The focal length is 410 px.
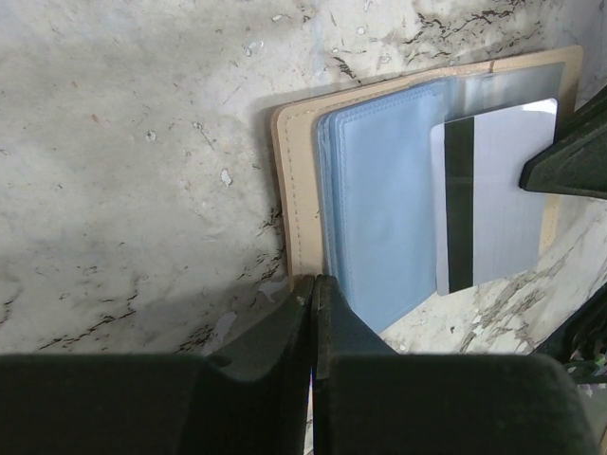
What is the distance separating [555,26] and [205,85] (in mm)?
180

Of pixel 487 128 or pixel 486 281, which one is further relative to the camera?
pixel 486 281

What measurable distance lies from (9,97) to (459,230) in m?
0.159

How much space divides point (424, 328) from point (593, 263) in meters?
0.224

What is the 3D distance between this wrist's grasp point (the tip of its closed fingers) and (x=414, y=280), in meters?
0.051

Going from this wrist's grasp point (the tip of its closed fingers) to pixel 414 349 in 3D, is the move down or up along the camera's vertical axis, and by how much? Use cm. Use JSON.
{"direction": "down", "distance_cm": 4.4}

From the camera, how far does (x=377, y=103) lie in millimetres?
135

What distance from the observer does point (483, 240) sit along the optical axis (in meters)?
0.184

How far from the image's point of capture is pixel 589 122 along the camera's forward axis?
0.157m

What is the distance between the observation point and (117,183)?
0.352 ft

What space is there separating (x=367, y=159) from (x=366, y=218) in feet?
0.070

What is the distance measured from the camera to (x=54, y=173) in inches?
3.91

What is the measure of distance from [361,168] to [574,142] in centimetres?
9.3

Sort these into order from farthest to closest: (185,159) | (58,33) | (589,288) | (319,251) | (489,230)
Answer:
(589,288)
(489,230)
(319,251)
(185,159)
(58,33)

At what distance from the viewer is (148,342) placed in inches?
4.97

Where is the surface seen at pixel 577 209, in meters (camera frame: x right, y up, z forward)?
(0.195, 0.013, 0.277)

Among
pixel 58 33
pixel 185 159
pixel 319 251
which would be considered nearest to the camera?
pixel 58 33

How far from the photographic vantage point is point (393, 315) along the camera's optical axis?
0.174m

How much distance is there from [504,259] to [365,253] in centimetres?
8.6

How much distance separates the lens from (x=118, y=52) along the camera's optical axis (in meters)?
0.098

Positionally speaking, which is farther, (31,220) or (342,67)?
(342,67)

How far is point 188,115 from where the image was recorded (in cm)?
11.1

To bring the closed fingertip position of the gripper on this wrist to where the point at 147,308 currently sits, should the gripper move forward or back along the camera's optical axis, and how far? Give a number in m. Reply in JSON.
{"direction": "back", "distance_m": 0.027}

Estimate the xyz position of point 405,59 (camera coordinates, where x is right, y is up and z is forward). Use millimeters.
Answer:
(37, 61, 146)

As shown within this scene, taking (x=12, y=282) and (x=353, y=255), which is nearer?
(x=12, y=282)

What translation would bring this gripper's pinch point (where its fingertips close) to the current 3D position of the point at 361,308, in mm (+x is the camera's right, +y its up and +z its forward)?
(18, -12, 12)

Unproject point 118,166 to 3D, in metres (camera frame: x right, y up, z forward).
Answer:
(-0.046, 0.015, 0.106)
